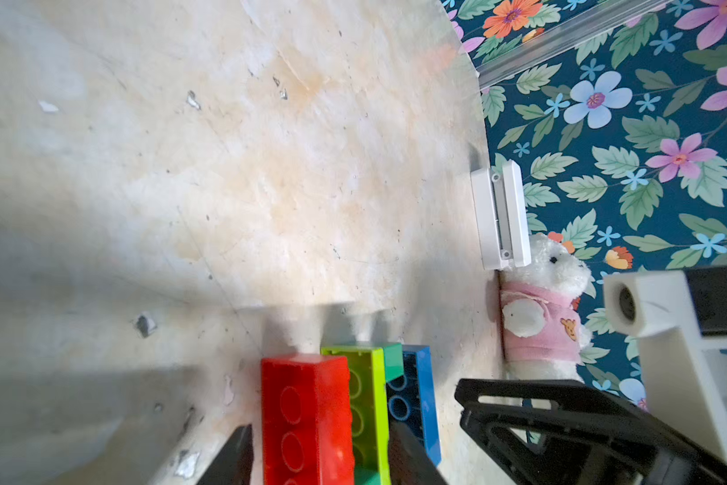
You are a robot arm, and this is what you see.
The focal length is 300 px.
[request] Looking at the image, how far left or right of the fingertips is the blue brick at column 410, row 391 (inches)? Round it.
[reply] 2 inches right
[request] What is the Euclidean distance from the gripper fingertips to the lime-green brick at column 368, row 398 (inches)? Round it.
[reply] 2 inches
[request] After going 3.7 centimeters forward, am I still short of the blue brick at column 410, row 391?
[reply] yes
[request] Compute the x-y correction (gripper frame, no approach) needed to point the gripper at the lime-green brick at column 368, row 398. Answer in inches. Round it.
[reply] 1 inch right, 1 inch down
